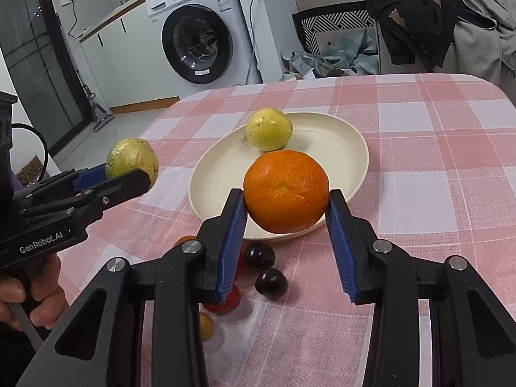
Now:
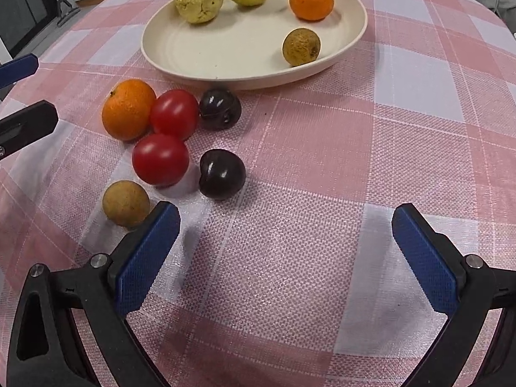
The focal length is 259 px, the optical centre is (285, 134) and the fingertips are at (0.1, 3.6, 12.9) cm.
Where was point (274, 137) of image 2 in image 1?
[301, 274]
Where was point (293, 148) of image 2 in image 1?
[316, 282]
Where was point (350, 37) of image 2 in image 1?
[357, 179]
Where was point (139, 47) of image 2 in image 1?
[186, 193]
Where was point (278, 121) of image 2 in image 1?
[304, 262]
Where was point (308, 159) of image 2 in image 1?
[327, 288]
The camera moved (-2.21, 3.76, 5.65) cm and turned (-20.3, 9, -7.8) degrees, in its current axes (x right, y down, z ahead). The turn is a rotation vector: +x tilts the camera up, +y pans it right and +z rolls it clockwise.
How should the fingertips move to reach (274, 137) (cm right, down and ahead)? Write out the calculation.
Match in image 1: (301, 274)
Lens distortion: too large to triangulate
Depth by eye ≈ 15.1 cm
Right of the camera = (x - centre x) · depth / focal length = (274 - 285) · 15.1 / 259 = -0.6 cm
Down from the camera = (y - centre y) · depth / focal length = (137 - 134) · 15.1 / 259 = 0.2 cm
From the fingertips = (right, down, depth) - fingertips = (-0.6, 0.2, 15.1) - (0.1, 3.6, 12.9) = (-0.7, -3.4, 2.2) cm
Between the fingers? no
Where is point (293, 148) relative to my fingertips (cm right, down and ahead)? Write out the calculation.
Match in image 1: (316, 282)
Lens distortion: significant, but it mostly cancels in the depth
Corrected for the turn = (316, 282) rotated by (20.3, -9, 7.8) degrees = (262, 177)
Disparity in x = 262 - 293 = -31 px
Pixels from centre = 262 - 285 = -23 px
Depth = (focal length · move right - pixels from centre · move ahead) / disparity = (259 · (-2.21) - (-23) · 5.65) / (-31) = (-572.39 - (-129.95)) / (-31) = -442.44 / (-31) = 14.3 cm
Right of the camera = (x - centre x) · depth / focal length = (293 - 285) · 14.3 / 259 = 0.4 cm
Down from the camera = (y - centre y) · depth / focal length = (148 - 134) · 14.3 / 259 = 0.8 cm
From the fingertips = (right, down, depth) - fingertips = (0.4, 0.8, 14.3) - (0.1, 3.6, 12.9) = (0.3, -2.8, 1.4) cm
Between the fingers? no
